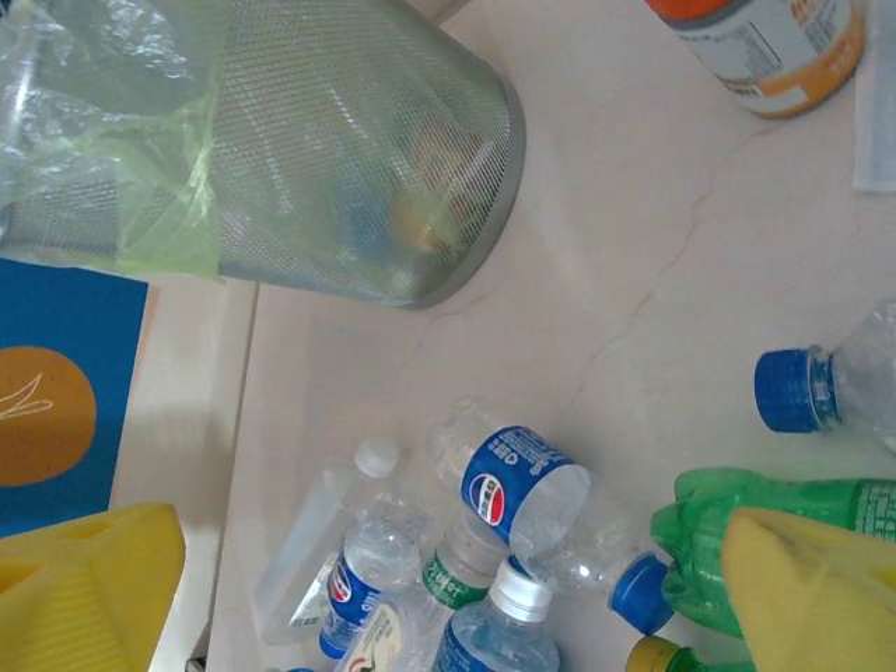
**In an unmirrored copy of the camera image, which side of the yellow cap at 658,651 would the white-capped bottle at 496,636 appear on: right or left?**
left

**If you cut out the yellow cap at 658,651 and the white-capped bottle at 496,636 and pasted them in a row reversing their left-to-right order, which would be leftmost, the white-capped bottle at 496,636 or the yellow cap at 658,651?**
the yellow cap

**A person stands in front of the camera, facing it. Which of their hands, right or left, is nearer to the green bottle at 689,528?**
left

